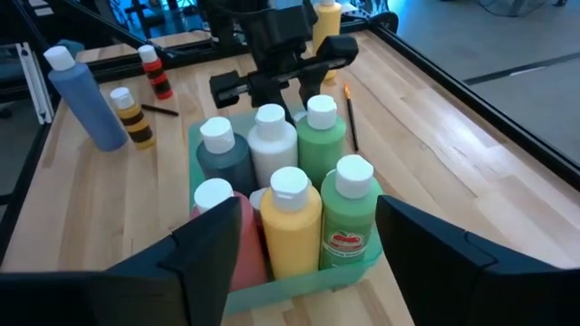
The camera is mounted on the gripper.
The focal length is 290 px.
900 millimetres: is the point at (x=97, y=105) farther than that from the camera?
no
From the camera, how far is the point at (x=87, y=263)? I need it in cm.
35.2 centimetres
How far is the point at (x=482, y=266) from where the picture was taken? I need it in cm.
6.0 centimetres
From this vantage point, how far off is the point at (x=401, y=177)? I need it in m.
0.420 metres
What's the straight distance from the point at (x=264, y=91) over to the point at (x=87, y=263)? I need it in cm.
29.5 centimetres
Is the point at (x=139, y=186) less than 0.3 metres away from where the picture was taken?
no
